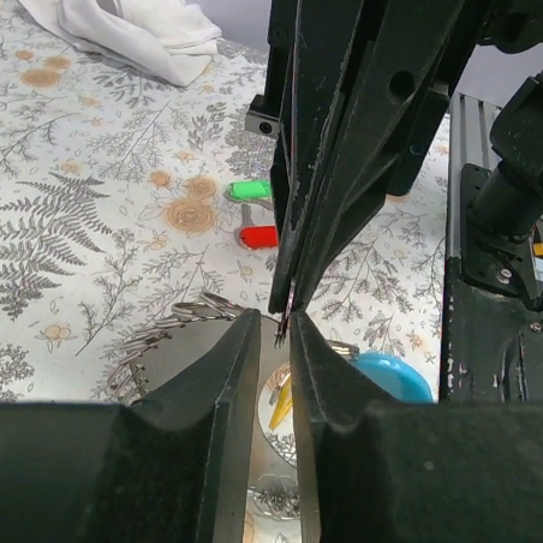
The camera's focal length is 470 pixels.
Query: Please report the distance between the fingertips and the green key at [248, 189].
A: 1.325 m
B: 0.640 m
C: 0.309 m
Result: C
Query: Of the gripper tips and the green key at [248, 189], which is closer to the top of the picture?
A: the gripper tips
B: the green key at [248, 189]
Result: B
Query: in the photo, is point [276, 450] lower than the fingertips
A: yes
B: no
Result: A
